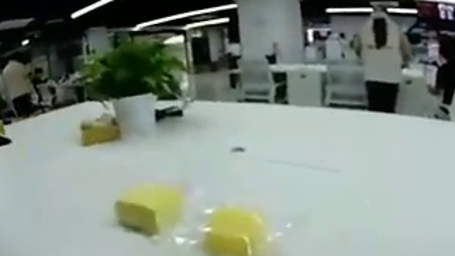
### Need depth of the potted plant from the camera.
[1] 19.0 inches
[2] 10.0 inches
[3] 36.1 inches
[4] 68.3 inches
[3] 36.1 inches

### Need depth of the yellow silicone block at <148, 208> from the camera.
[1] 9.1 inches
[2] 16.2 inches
[2] 16.2 inches

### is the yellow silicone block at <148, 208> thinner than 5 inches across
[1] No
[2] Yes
[2] Yes

